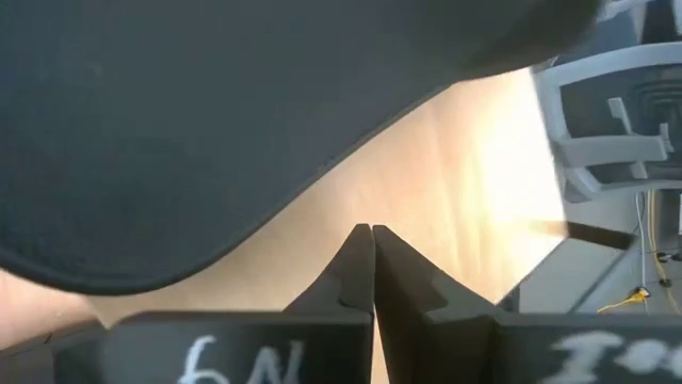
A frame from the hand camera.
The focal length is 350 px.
From the viewpoint of this photo, the spot at (336, 273) is 7 cm away.
Between the spot at (364, 218) and the spot at (112, 341), the one that lies farther from the camera is the spot at (364, 218).
The z-distance from the camera to the spot at (407, 350) is 7 cm.
In this image, the depth of the spot at (623, 175) is roughly 107 cm.
In this photo, of the spot at (596, 143) and the spot at (425, 304), the more distant one is the spot at (596, 143).
The distance from the spot at (596, 143) to the spot at (112, 341) is 123 cm.
